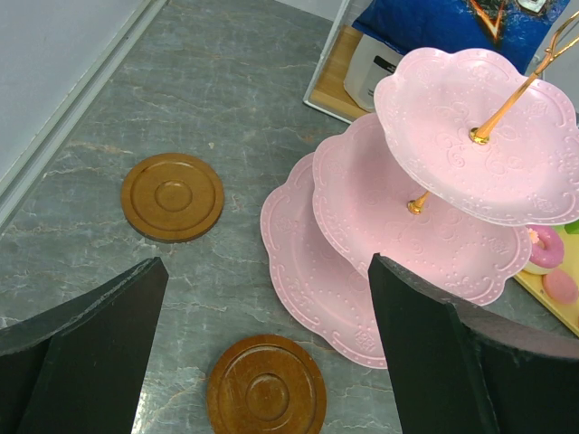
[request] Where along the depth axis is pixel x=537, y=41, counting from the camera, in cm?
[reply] I'd estimate 36.4 centimeters.
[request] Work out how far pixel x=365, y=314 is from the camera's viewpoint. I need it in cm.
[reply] I'd say 41.1 centimeters.
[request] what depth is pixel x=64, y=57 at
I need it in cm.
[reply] I'd say 47.3 centimeters.
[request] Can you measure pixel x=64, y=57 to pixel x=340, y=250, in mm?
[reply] Around 425 millimeters.
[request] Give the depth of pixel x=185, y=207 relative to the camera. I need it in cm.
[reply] Its depth is about 41.8 centimeters.
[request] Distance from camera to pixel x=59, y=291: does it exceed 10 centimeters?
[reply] yes
